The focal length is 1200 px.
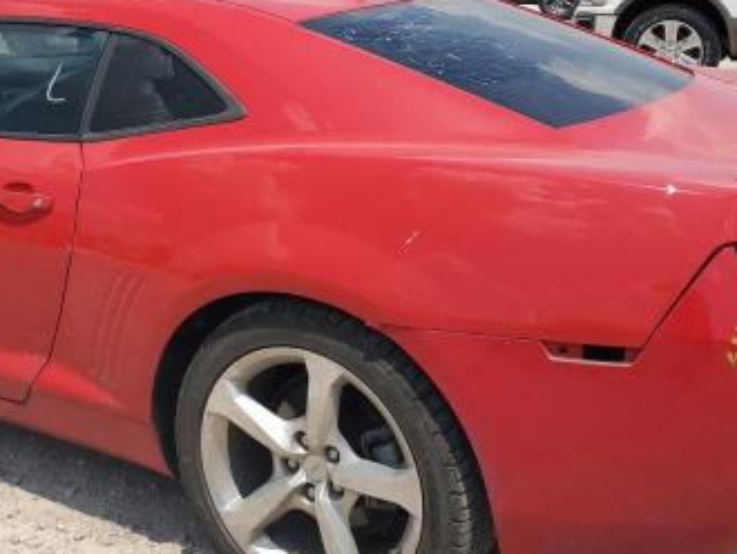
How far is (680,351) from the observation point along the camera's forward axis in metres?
2.27

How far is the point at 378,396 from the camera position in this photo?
8.28ft

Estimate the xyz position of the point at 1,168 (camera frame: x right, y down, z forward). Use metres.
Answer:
(-0.96, -0.28, 3.06)

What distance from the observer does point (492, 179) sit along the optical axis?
2.40 meters

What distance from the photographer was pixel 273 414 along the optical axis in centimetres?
275

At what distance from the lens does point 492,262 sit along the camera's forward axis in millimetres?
2369

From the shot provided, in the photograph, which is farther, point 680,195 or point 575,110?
point 575,110

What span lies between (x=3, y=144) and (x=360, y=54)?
1.03 metres

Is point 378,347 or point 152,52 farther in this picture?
point 152,52

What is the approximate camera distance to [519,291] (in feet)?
7.70

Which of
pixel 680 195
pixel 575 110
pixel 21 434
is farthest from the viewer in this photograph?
pixel 21 434

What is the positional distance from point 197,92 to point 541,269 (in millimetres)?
999

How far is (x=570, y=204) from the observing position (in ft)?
7.65

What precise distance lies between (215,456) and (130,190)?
66cm

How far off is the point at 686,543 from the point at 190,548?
4.34ft

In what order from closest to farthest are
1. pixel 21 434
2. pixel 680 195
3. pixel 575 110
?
pixel 680 195
pixel 575 110
pixel 21 434

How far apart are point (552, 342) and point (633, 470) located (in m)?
0.28

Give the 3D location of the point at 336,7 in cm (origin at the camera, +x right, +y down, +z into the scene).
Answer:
(-8, -70, 307)

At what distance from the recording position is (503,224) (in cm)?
237

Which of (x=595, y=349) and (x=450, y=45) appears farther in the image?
(x=450, y=45)

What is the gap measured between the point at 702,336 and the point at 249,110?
1.12 metres

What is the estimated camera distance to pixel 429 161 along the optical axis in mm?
2469

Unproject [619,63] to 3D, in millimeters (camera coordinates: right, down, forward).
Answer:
(696, -595, 3380)
